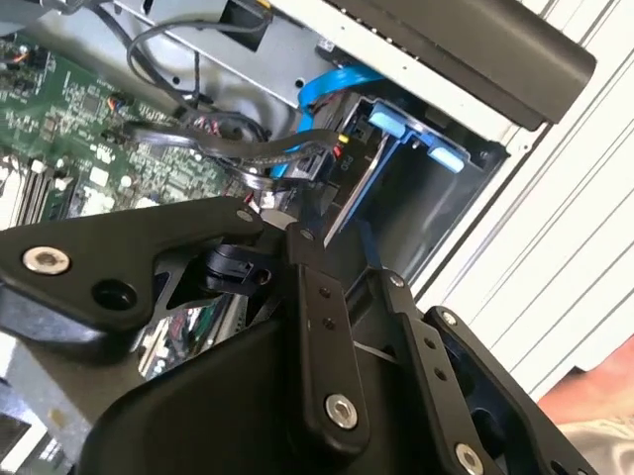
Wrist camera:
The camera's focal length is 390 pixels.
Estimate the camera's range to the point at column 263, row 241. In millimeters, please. 121
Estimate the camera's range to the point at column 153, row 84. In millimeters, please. 306
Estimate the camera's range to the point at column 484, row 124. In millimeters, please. 160
